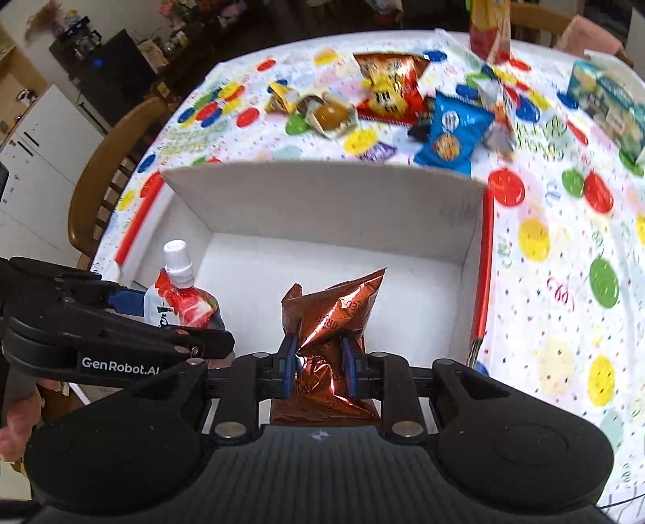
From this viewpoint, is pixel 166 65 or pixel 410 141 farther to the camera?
pixel 166 65

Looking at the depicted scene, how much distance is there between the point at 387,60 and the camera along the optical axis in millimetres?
304

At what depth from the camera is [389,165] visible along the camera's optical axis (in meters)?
0.177

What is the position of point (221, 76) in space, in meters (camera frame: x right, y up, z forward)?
(-0.213, 0.417, 0.534)

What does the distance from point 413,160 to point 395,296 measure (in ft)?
0.521

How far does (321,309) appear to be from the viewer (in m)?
0.141

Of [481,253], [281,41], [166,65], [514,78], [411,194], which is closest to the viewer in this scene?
[481,253]

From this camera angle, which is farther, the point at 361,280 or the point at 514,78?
the point at 514,78

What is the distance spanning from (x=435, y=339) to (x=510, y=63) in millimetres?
483

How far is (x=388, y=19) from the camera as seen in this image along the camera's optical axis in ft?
5.708

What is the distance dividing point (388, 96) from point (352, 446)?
36.6 cm

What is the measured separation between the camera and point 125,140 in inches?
23.06

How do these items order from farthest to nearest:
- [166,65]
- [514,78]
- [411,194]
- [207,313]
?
[166,65]
[514,78]
[411,194]
[207,313]

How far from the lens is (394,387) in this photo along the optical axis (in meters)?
0.074

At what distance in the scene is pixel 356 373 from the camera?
0.096 meters

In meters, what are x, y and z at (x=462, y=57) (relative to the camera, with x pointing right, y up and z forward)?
(0.237, 0.349, 0.367)

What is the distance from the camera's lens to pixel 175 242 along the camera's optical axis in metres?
0.170

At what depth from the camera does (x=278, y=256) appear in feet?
0.984

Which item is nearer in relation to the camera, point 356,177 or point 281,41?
point 356,177

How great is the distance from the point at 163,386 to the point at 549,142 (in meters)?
0.428

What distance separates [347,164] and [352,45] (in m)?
0.449

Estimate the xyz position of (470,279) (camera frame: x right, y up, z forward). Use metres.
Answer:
(0.099, -0.007, 0.180)

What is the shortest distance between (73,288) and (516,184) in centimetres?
39.2
